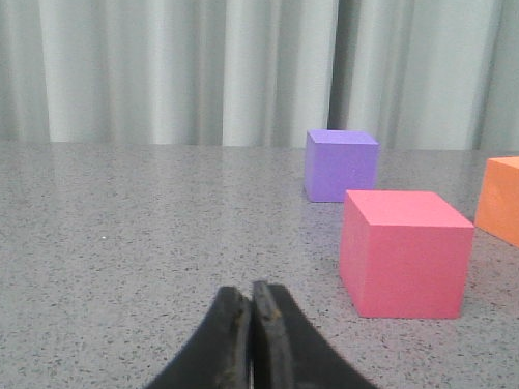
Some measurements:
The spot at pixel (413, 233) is 6cm above the table.
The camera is 17cm above the table.
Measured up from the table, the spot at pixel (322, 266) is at 0cm.
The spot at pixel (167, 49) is 12cm above the table.
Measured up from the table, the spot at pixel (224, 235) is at 0cm.
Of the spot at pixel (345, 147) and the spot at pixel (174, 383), the spot at pixel (345, 147) is lower.
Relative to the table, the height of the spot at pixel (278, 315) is 11cm.
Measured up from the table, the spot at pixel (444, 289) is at 2cm.
